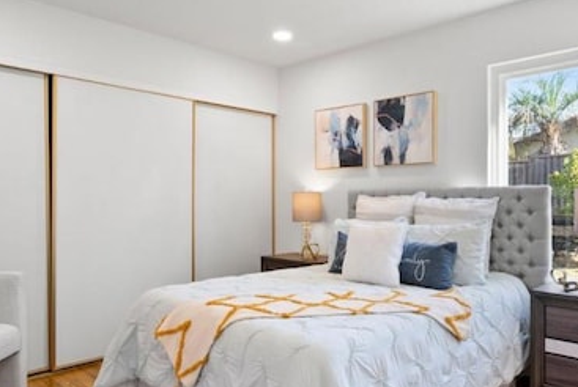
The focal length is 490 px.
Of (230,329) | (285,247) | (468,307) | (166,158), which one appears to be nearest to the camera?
(230,329)

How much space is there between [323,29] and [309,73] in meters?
0.86

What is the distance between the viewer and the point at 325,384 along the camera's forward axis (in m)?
1.63

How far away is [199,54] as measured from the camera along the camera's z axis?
4342 mm

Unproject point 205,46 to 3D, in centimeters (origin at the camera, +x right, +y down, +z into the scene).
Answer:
(-73, -129, 434)

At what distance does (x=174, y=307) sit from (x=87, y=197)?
1.68 m

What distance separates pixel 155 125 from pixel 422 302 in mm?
2669

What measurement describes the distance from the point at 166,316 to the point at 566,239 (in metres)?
2.59

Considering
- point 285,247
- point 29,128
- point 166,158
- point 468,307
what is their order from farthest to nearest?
point 285,247 → point 166,158 → point 29,128 → point 468,307

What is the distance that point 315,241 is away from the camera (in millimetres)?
4629

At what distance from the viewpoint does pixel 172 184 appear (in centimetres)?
414

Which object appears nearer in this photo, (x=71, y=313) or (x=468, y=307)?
(x=468, y=307)

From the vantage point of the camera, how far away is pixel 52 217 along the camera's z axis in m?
3.49

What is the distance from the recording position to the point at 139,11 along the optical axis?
3593 mm

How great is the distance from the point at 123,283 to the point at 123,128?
1.21m

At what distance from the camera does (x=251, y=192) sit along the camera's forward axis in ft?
15.6

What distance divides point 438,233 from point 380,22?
1729mm

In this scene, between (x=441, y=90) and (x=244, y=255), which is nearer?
(x=441, y=90)

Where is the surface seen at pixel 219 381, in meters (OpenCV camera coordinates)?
(-0.28, 0.77, 1.98)

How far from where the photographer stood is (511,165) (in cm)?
345

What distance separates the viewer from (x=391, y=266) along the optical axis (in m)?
2.81

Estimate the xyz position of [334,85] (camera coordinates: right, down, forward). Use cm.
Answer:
(42, -99, 446)

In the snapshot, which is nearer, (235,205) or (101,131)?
(101,131)
